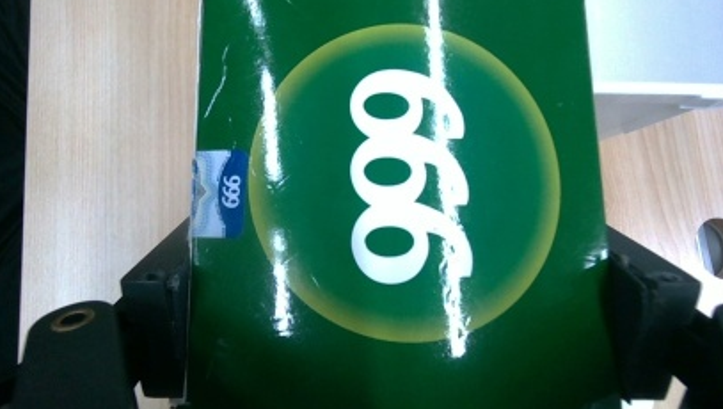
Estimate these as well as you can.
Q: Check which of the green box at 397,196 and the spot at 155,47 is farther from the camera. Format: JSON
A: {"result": "spot at 155,47"}
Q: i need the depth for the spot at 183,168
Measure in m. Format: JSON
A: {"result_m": 0.260}
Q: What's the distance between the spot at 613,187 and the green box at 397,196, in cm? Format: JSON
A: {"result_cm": 30.7}
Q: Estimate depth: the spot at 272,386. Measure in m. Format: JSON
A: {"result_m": 0.071}
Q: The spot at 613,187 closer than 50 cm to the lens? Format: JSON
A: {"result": true}
